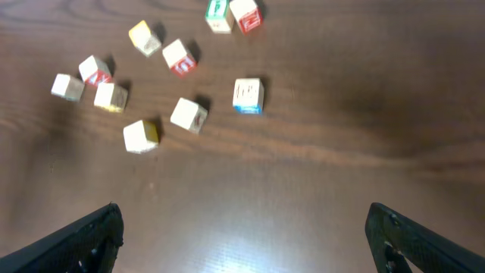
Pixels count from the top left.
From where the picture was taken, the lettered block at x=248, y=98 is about 11.0 in away.
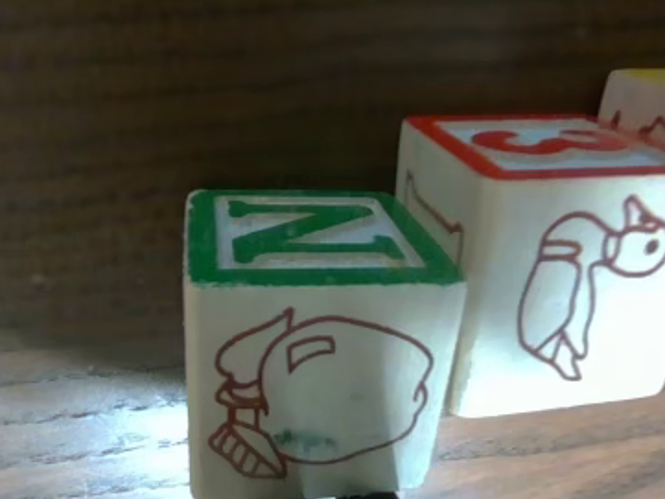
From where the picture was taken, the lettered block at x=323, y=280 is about 2.3 in away.
